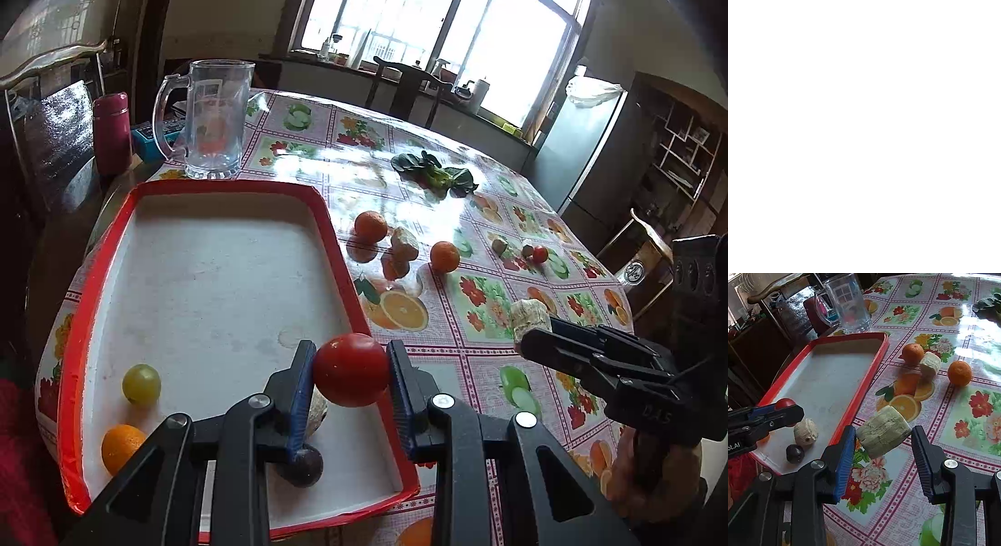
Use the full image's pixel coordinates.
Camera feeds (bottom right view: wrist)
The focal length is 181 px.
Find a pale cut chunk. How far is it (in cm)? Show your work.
Location: (884, 434)
Edge pixels: (862, 445), (903, 417)
Span in the image = √((903 - 862)² + (445 - 417)²) = 50 px
Physical span ≈ 3.4 cm
Depth = focal length × physical span / span in the image = 181 × 3.4 / 50 = 12.3 cm
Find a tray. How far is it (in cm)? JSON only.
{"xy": [878, 361], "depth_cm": 29.9}
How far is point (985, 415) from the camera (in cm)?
19.8
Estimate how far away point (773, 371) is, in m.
1.173
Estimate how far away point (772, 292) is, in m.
0.655
